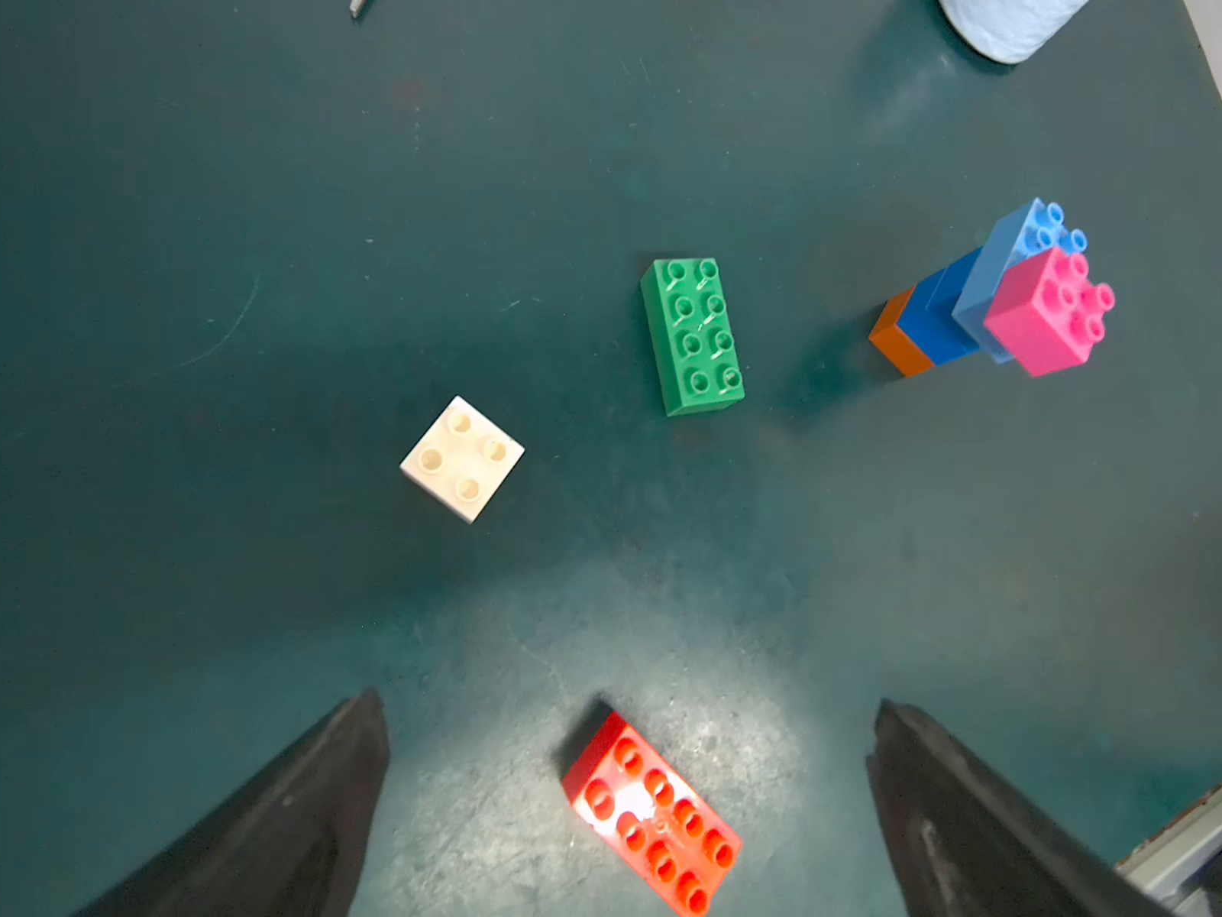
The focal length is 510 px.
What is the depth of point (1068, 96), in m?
0.38
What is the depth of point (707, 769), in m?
0.21
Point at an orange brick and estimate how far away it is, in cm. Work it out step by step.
Location: (889, 338)
Opposite edges: (888, 300), (907, 376)
Apparent span = √((907 - 888)² + (376 - 300)²) = 78 px
Real span ≈ 4.0 cm
Distance from the camera = focal length · real span / apparent span = 510 · 4.0 / 78 = 26.2 cm
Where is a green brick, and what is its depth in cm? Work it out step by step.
Location: (685, 300)
Opposite edges: (676, 259), (706, 410)
Apparent span = √((706 - 676)² + (410 - 259)²) = 154 px
Real span ≈ 6.4 cm
Distance from the camera = focal length · real span / apparent span = 510 · 6.4 / 154 = 21.2 cm
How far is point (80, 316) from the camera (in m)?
0.17
